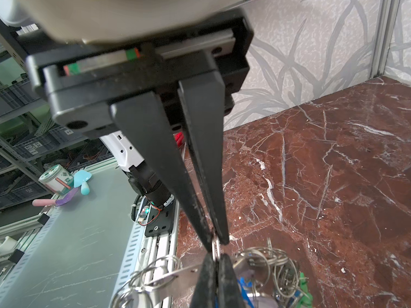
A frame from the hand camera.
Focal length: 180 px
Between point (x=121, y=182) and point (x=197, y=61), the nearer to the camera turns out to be point (x=197, y=61).
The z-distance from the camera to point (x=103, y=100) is 76 mm.
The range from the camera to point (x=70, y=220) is 614 mm.
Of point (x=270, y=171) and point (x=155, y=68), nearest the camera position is point (x=155, y=68).
